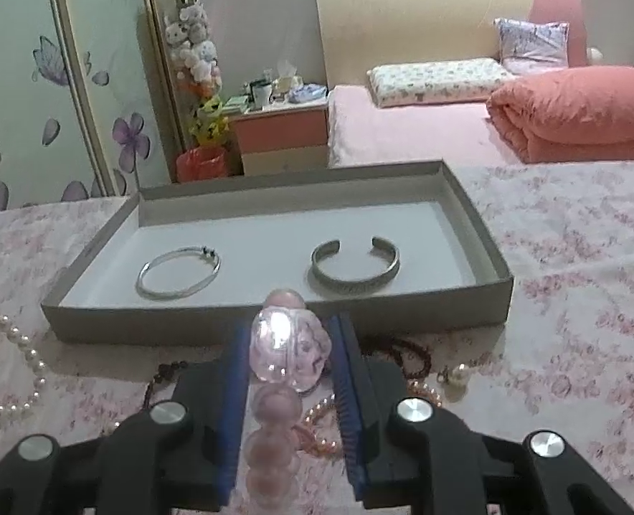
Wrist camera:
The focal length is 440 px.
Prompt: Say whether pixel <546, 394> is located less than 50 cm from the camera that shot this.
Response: yes

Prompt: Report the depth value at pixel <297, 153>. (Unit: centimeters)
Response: 208.5 cm

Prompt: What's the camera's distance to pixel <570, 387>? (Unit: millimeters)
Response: 214 mm

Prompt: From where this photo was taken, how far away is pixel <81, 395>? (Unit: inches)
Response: 9.8 in

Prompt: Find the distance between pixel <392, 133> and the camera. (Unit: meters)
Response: 1.525 m

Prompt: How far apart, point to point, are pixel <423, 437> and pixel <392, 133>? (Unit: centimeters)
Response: 154.7 cm

